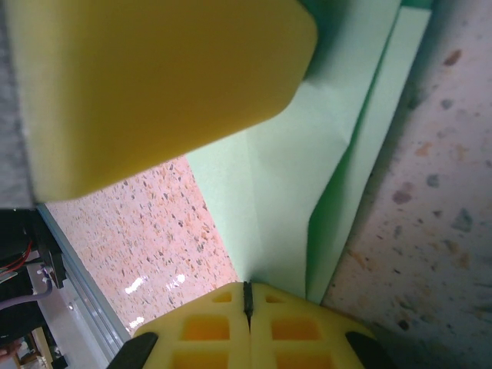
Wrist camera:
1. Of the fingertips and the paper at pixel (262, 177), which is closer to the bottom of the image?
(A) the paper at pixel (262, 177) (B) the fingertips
B
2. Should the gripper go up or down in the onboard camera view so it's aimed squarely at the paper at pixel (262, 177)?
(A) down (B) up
B
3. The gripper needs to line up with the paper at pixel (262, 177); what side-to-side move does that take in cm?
right by 0.2 centimetres
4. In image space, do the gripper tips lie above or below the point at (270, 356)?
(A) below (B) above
B
